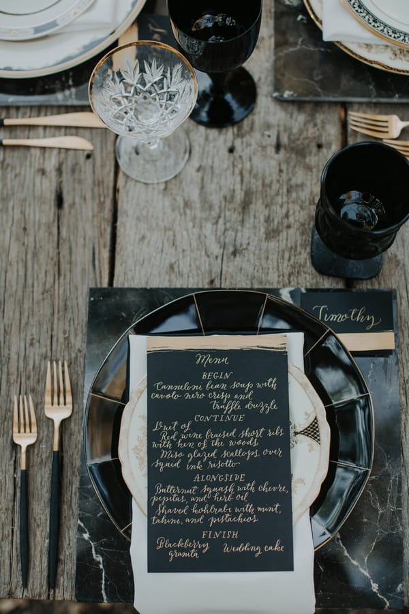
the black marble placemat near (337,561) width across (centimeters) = 33.0
